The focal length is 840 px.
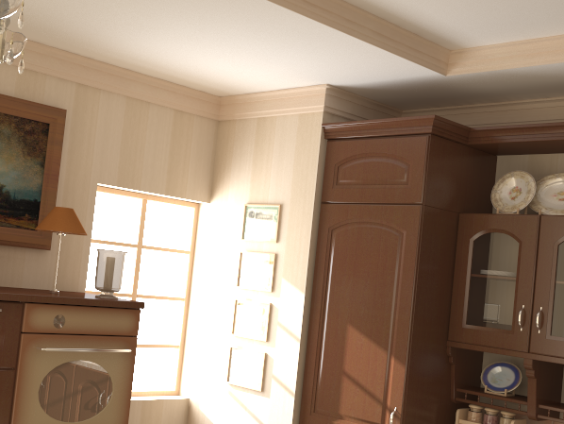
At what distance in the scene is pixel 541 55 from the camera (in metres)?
3.50

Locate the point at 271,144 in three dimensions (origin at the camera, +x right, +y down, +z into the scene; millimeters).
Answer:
(-59, -360, 4450)

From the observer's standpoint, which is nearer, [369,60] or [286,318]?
[369,60]

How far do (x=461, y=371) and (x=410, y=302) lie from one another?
0.52m

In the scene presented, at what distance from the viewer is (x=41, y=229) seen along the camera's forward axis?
11.9 feet

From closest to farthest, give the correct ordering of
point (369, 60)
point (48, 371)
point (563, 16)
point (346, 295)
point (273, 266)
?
point (563, 16)
point (48, 371)
point (369, 60)
point (346, 295)
point (273, 266)

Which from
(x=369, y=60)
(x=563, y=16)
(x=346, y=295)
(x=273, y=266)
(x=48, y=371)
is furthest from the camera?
(x=273, y=266)

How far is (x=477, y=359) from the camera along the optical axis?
13.5 ft

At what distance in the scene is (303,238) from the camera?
4.21m

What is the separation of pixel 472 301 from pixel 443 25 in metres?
1.28

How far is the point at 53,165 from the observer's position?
394cm

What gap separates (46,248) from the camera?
3.94m

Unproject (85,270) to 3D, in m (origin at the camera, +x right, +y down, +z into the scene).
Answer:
(-0.99, 0.29, 4.13)

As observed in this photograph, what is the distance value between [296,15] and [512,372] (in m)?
1.94

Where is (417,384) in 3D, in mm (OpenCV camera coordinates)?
(606, 777, 3792)

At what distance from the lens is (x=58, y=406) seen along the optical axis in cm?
349

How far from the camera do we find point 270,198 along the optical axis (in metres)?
4.40

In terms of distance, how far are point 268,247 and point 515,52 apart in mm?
1560

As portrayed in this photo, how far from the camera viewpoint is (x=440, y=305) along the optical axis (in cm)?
391

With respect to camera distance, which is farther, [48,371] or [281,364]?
[281,364]

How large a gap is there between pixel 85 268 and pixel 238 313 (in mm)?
856

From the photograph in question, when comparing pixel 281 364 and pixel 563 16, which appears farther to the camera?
pixel 281 364

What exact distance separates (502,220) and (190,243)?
1769 millimetres
